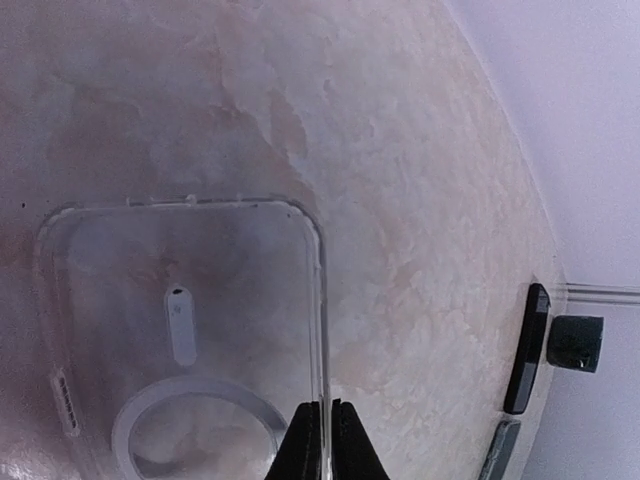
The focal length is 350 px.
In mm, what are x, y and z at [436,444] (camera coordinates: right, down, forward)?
(83, 146, 215)

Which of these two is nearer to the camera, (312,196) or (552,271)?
(312,196)

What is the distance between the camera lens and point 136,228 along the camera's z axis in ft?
0.307

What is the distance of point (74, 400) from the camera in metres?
0.078

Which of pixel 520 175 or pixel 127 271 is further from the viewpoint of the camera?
pixel 520 175

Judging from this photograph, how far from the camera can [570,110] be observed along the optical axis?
284 millimetres

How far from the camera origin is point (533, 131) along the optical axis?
0.335 metres

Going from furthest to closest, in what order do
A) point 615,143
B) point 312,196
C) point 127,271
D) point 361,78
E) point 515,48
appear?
point 615,143
point 515,48
point 361,78
point 312,196
point 127,271

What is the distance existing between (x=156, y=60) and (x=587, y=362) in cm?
57.7

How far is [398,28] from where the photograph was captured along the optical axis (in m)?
0.182

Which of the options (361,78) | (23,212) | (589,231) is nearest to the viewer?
(23,212)

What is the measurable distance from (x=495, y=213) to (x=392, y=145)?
14.8 centimetres

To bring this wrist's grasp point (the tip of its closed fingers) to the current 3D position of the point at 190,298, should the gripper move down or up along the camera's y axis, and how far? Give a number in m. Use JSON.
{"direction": "up", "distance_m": 0.033}

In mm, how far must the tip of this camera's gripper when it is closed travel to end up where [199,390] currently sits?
43

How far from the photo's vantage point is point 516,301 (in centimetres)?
31.7

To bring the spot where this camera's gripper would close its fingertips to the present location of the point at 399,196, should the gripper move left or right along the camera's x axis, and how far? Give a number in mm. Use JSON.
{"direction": "right", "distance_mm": 39}

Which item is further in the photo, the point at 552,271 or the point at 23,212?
the point at 552,271

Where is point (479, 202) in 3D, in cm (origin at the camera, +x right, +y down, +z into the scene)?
(11.9, -2.9, 24.7)

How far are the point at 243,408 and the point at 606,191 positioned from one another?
479 mm

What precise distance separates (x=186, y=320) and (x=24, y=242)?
0.181 ft

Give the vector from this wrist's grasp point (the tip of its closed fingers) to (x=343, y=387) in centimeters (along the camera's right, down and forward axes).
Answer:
(0.9, 1.6, 5.7)

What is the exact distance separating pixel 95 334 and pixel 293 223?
0.079 metres

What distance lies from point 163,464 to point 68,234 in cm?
8.0

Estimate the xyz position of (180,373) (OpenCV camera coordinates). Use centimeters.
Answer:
(-4.5, 4.2, 10.2)

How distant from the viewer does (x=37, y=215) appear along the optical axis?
0.242ft

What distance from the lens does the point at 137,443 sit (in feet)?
0.294

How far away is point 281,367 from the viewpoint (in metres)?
0.128
